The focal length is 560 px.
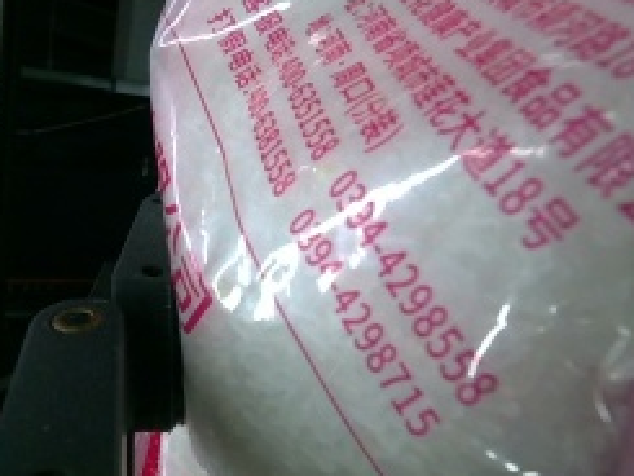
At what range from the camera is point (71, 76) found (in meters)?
1.43

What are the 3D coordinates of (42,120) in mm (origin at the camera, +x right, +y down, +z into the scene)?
(-761, -328, 1472)

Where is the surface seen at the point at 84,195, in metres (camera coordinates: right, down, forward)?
(-0.650, -0.119, 1.498)

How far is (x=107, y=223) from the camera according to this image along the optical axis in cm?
155.7

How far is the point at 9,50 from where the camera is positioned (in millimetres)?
1082

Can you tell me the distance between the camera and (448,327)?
63 millimetres

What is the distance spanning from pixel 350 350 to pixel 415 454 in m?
0.01

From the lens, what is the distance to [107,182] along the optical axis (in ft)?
4.97

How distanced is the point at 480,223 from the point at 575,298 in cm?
1.2

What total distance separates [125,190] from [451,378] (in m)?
1.59

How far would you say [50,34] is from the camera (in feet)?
5.17

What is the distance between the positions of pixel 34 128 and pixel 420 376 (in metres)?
1.65

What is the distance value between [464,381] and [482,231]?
16mm

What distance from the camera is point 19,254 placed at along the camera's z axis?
147.5 cm

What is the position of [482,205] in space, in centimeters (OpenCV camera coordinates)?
(1.8, -0.4, 6.3)

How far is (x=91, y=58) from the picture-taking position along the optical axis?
1.54 metres

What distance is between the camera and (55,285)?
1.56 meters
